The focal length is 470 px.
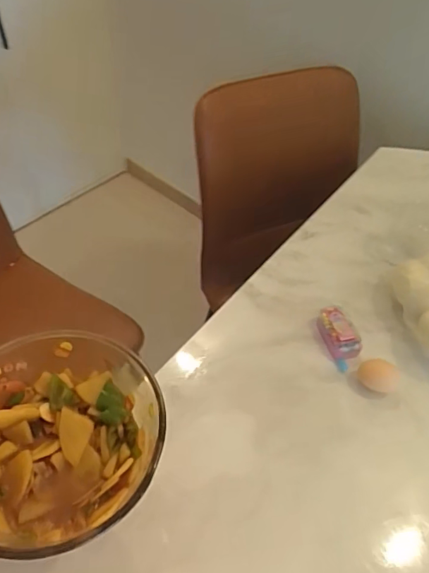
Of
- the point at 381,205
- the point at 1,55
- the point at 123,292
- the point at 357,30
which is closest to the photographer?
the point at 381,205

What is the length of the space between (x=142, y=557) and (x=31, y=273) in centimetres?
83.4

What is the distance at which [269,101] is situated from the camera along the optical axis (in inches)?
43.58

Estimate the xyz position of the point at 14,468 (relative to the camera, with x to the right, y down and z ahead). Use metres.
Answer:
(-0.173, 0.156, 0.403)

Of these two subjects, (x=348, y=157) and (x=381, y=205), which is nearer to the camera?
(x=381, y=205)

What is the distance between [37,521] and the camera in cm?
38.5

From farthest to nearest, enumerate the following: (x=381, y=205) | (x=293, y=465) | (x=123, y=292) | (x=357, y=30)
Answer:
(x=123, y=292)
(x=357, y=30)
(x=381, y=205)
(x=293, y=465)

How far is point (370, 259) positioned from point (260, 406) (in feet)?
1.151

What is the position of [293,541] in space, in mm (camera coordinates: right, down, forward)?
(86, 280, 519)

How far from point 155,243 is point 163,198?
0.261 meters

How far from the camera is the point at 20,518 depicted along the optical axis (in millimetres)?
386

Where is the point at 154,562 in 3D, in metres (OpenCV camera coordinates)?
(-0.065, 0.295, 0.502)

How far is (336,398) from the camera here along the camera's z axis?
2.075ft

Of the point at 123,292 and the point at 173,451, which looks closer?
the point at 173,451

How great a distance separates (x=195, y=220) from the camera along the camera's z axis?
2.167 meters

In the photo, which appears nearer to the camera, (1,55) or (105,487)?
(105,487)

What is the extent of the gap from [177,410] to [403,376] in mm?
321

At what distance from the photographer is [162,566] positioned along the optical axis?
1.642ft

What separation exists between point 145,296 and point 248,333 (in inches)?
63.31

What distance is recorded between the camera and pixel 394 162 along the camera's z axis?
106.3 centimetres

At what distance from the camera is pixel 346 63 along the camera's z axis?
1.148 m

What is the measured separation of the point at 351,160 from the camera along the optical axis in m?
1.188

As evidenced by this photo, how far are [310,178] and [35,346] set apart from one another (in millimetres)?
920
